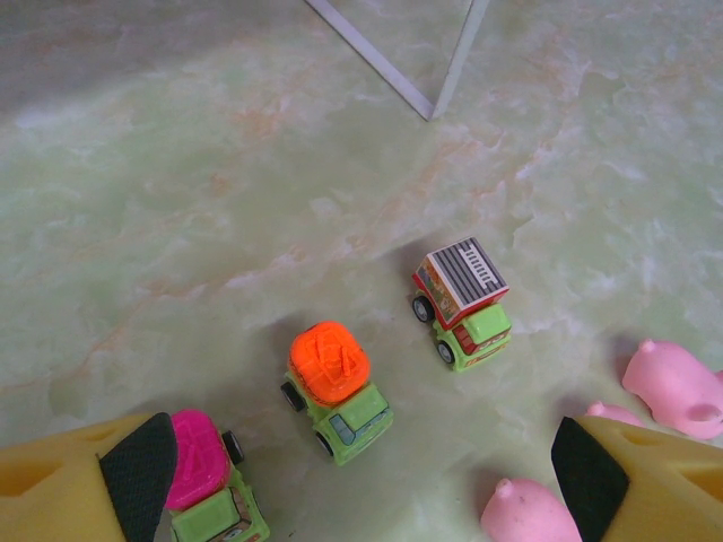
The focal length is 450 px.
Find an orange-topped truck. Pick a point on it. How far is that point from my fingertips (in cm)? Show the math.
Where the fingertips would meet: at (366, 409), depth ≈ 9.5 cm
Orange-topped truck: at (328, 383), depth ≈ 16.0 cm
Ahead = object depth - fingertip depth = 16.0 - 9.5 = 6.5 cm
Right of the fingertips ≈ -1.3 cm
Down from the fingertips ≈ 1.1 cm
Total distance = √(ahead² + right² + down²) = √(6.5² + (-1.3)² + 1.1²) = 6.7 cm
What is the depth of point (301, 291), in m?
0.21
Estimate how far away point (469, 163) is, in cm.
26.5
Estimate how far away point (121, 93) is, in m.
0.25
